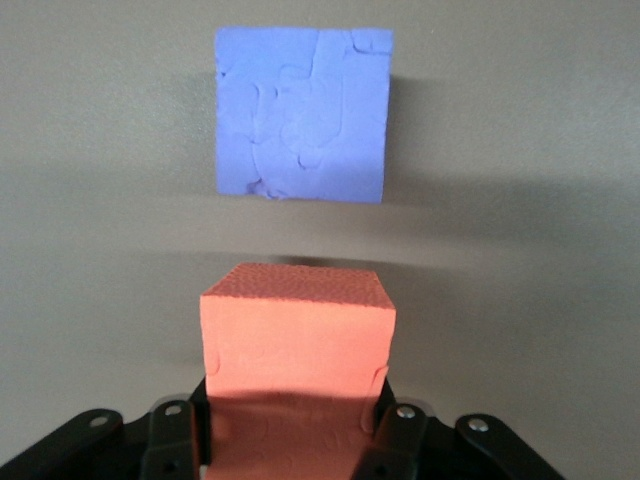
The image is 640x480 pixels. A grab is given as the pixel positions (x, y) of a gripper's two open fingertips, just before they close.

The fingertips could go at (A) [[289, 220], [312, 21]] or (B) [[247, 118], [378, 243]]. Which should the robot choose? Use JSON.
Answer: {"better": "A", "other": "finger_hits_object"}

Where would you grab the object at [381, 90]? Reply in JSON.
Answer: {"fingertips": [[259, 213], [363, 24]]}

